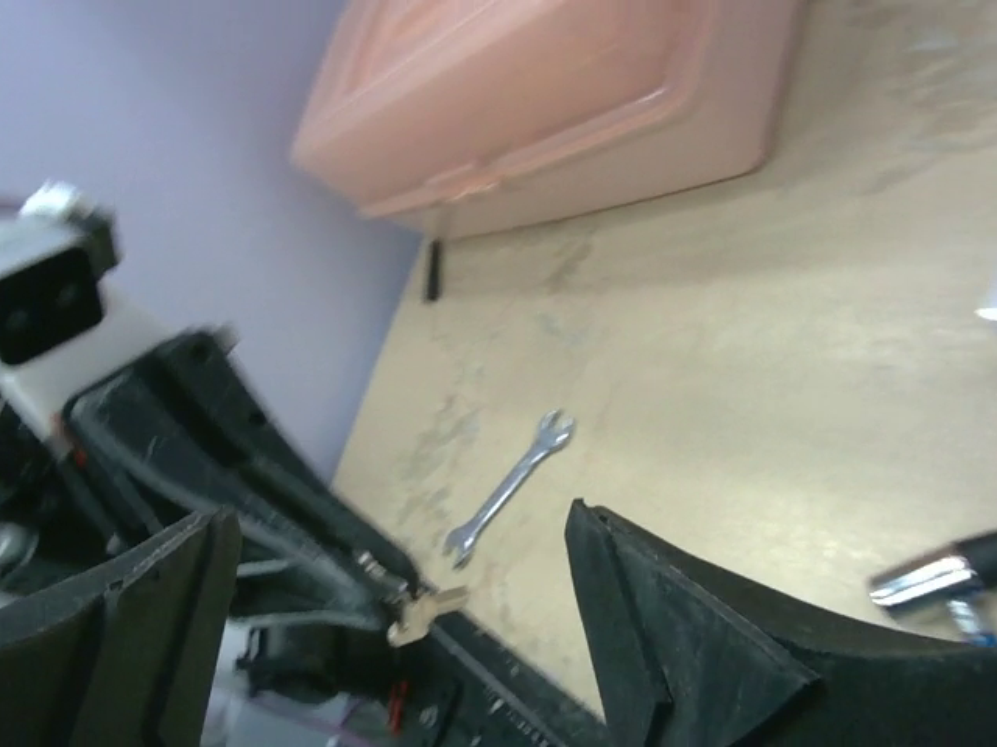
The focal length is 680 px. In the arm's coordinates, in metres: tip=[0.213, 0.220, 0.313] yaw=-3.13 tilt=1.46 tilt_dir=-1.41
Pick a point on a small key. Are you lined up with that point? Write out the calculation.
Small key: pixel (435, 603)
Going straight down, the gripper lands at: (958, 657)
Error right in the image ≈ -0.060 m
Error up in the image ≈ 0.000 m
Image right, in the arm's axes = (cos(yaw), sin(yaw)) = (cos(-3.13), sin(-3.13)) = (-1.000, -0.012)
Image up, in the arm's axes = (-sin(yaw), cos(yaw)) = (0.012, -1.000)
Move = error right × image right + error up × image up = -0.060 × (-1.000, -0.012) + 0.000 × (0.012, -1.000) = (0.060, 0.001) m
Goal = tip + move = (0.213, 0.220) + (0.060, 0.001) = (0.273, 0.221) m
Length of the move = √(0.060² + 0.001²) = 0.060 m
Lined up (within 0.02 m)? 0.060 ≥ 0.02, so no
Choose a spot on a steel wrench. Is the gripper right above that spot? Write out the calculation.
Steel wrench: pixel (553, 427)
Going straight down, the gripper lands at: (958, 657)
Error right in the image ≈ -0.212 m
Error up in the image ≈ 0.212 m
Image right, in the arm's axes = (cos(yaw), sin(yaw)) = (cos(-3.13), sin(-3.13)) = (-1.000, -0.012)
Image up, in the arm's axes = (-sin(yaw), cos(yaw)) = (0.012, -1.000)
Move = error right × image right + error up × image up = -0.212 × (-1.000, -0.012) + 0.212 × (0.012, -1.000) = (0.215, -0.209) m
Goal = tip + move = (0.213, 0.220) + (0.215, -0.209) = (0.428, 0.011) m
Length of the move = √(0.215² + (-0.209)²) = 0.300 m
Lined up (within 0.02 m)? 0.300 ≥ 0.02, so no
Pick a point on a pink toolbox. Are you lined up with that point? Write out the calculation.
Pink toolbox: pixel (508, 112)
Going straight down, the gripper lands at: (958, 657)
Error right in the image ≈ -0.085 m
Error up in the image ≈ 0.357 m
Image right, in the arm's axes = (cos(yaw), sin(yaw)) = (cos(-3.13), sin(-3.13)) = (-1.000, -0.012)
Image up, in the arm's axes = (-sin(yaw), cos(yaw)) = (0.012, -1.000)
Move = error right × image right + error up × image up = -0.085 × (-1.000, -0.012) + 0.357 × (0.012, -1.000) = (0.089, -0.356) m
Goal = tip + move = (0.213, 0.220) + (0.089, -0.356) = (0.302, -0.136) m
Length of the move = √(0.089² + (-0.356)²) = 0.367 m
Lined up (within 0.02 m)? 0.367 ≥ 0.02, so no
